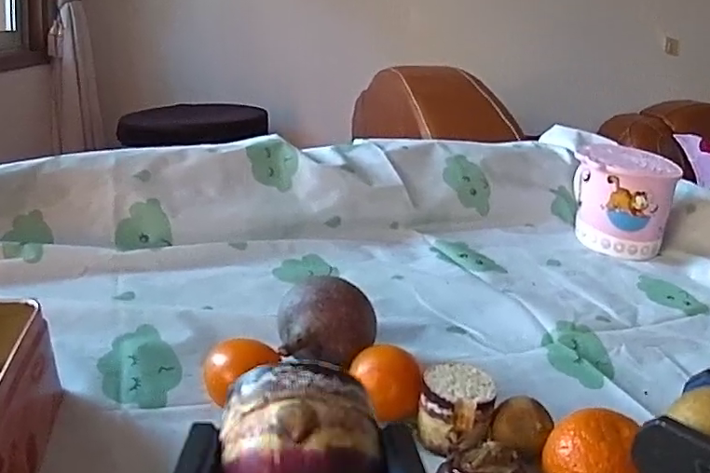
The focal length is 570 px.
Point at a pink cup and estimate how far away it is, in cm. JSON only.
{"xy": [622, 186], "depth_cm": 41.4}
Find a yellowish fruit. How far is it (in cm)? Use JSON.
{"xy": [705, 409], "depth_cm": 11.9}
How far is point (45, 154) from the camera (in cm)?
214.5
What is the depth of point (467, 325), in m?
0.33
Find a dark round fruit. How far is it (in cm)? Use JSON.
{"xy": [327, 320], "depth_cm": 26.2}
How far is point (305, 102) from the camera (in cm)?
245.1
